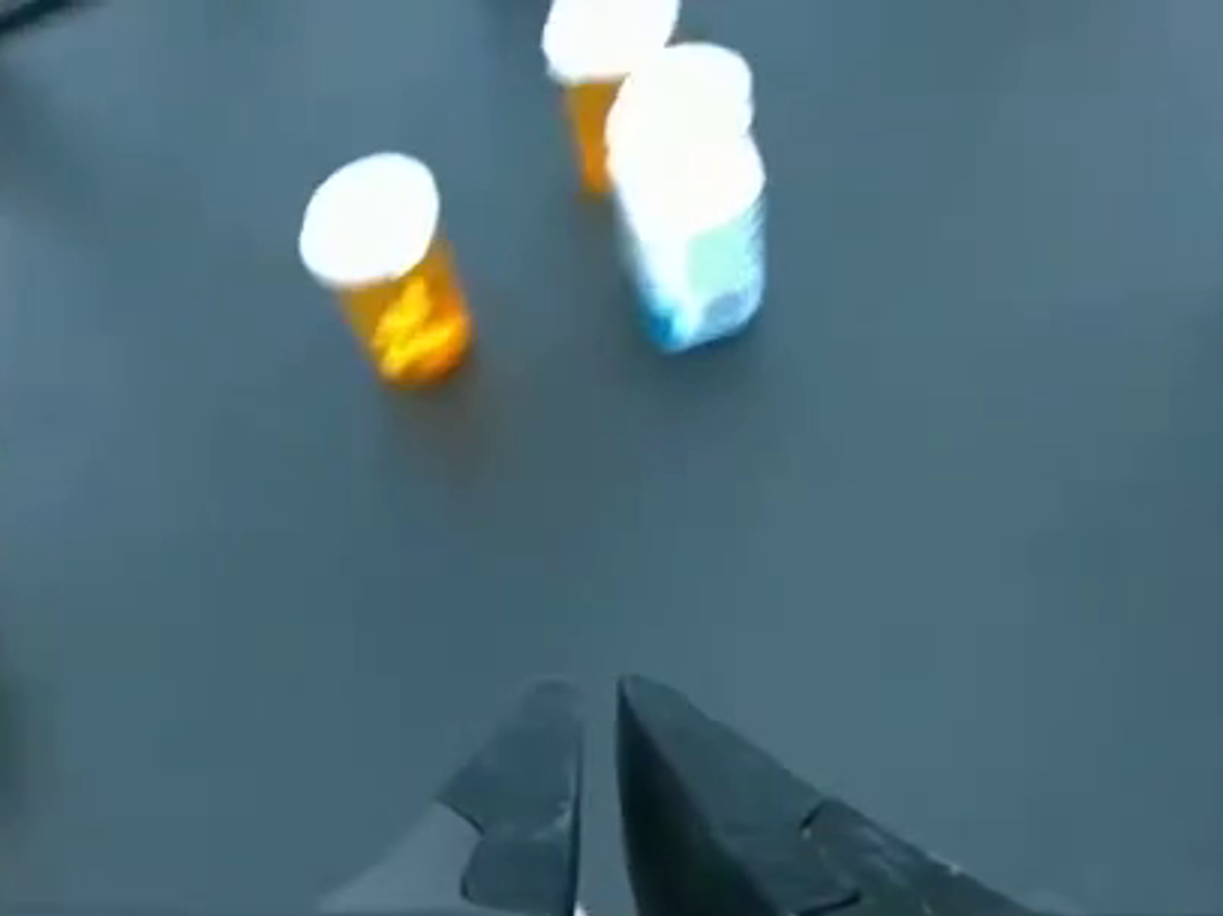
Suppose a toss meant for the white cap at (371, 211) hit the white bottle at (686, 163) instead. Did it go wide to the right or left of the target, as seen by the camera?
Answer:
Right
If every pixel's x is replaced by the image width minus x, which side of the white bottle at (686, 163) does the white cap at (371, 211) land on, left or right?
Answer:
Right
